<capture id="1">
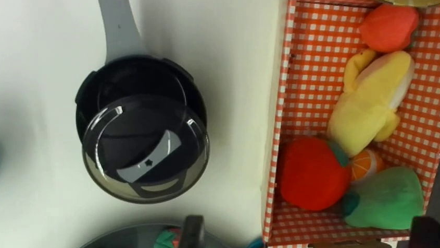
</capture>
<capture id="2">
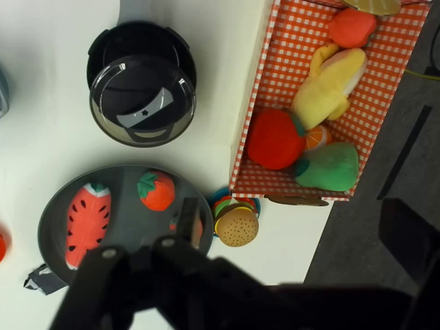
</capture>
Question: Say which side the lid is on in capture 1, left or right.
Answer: Left.

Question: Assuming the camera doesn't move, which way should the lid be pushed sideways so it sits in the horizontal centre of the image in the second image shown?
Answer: Right.

